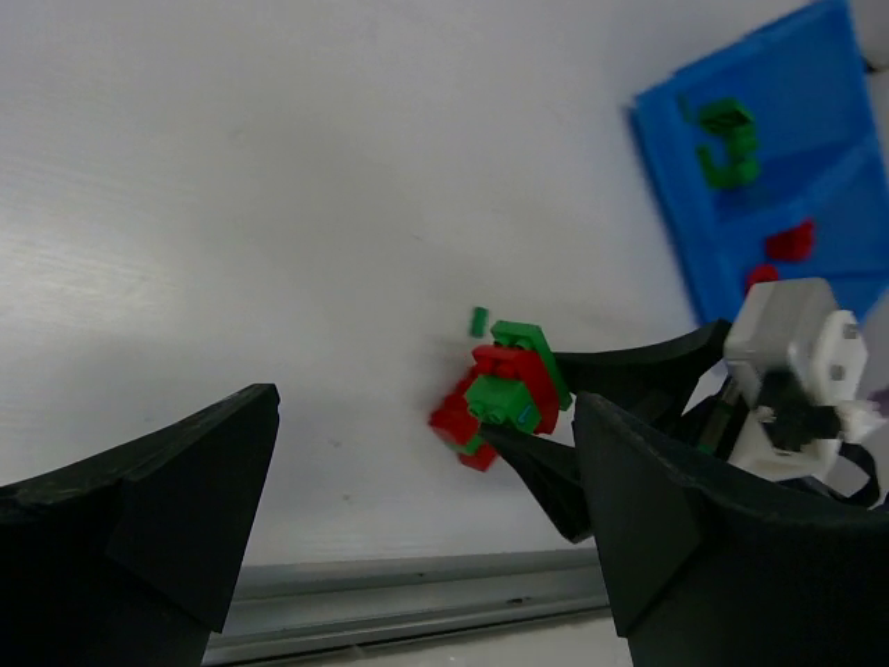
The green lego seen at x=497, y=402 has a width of 1.0 inches.
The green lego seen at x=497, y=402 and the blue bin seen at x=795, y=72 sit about 21.9 inches from each other.
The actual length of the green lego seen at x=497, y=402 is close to 1.6 inches.
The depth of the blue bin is 23.0 inches.
